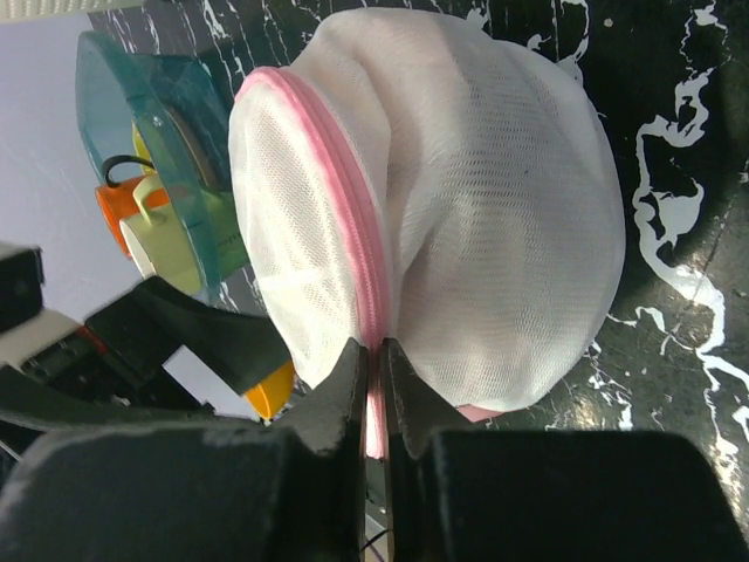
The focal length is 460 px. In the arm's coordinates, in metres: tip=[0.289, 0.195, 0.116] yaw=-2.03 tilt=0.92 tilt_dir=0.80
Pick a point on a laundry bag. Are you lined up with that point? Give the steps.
Laundry bag: at (468, 199)
Spot straight below the gripper: (559, 243)
Error right in the picture ≈ 0.012 m (measured in the arm's xy plane; from this camera angle, the point appears left of the landing spot)
Error up in the picture ≈ 0.048 m
Picture right, in the arm's axes = (cos(yaw), sin(yaw)) = (cos(-2.03), sin(-2.03)) = (-0.443, -0.896)
Picture up, in the arm's axes = (-sin(yaw), cos(yaw)) = (0.896, -0.443)
Move = error right · picture right + error up · picture up = 0.012 · (-0.443, -0.896) + 0.048 · (0.896, -0.443) = (0.038, -0.032) m
Target = tip + move = (0.289, 0.195) + (0.038, -0.032) = (0.327, 0.163) m
Length of the move = √(0.038² + (-0.032)²) = 0.050 m
Lined up (within 0.02 m)? 0.050 ≥ 0.02, so no
